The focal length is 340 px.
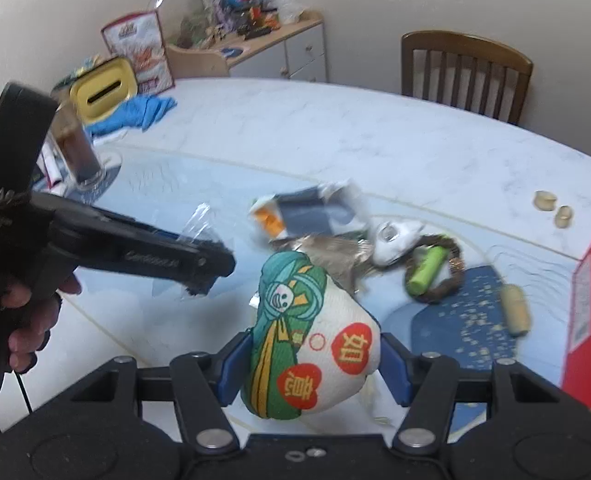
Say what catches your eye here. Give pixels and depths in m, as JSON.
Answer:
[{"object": "stuffed cloth pouch", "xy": [311, 342], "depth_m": 0.125}, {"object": "blue cloth", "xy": [136, 114], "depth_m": 0.655}, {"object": "yellow tin", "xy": [103, 93], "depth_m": 0.669}]

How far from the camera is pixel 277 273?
13.9cm

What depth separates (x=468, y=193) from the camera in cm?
39.5

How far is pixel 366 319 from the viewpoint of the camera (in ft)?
0.430

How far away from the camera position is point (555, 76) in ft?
2.759

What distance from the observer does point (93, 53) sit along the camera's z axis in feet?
2.417

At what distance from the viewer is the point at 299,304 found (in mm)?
130

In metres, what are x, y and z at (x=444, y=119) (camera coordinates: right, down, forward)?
(0.253, -0.213, 0.529)

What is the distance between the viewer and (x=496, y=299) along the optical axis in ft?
0.941

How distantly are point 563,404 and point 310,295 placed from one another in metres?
0.096

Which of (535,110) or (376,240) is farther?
(535,110)

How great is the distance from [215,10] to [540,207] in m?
1.192

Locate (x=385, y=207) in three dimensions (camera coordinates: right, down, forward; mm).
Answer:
(105, -39, 392)

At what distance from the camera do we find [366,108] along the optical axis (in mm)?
574

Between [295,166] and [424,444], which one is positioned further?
[295,166]

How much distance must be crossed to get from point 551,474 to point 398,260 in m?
0.306

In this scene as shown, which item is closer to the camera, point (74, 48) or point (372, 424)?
point (372, 424)

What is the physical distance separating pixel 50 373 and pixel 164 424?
16.5 cm
